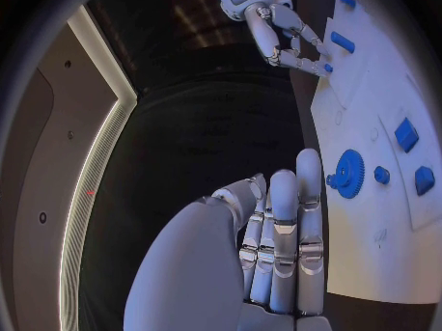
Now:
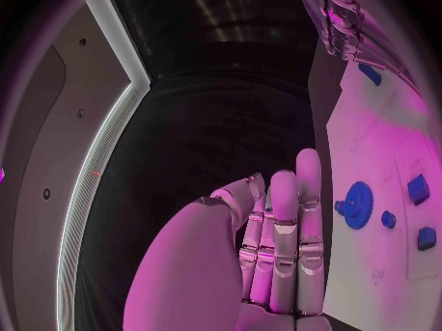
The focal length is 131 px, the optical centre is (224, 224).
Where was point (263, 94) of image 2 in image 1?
[247, 91]
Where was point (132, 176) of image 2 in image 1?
[126, 190]
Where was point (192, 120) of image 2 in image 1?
[180, 126]
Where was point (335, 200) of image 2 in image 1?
[326, 175]
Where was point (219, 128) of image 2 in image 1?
[207, 131]
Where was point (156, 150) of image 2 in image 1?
[147, 161]
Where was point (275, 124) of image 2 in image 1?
[261, 118]
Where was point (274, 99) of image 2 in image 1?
[258, 94]
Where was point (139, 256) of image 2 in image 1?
[139, 268]
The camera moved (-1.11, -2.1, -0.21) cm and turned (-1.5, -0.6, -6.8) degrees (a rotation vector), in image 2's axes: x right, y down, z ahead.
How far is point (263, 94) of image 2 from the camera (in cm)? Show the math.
Same point in image 1: (247, 91)
Lens distortion: too large to triangulate
Estimated depth ≈ 70.9 cm
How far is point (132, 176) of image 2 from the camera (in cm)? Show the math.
Same point in image 1: (126, 190)
Lens distortion: too large to triangulate
Estimated depth ≈ 74.6 cm
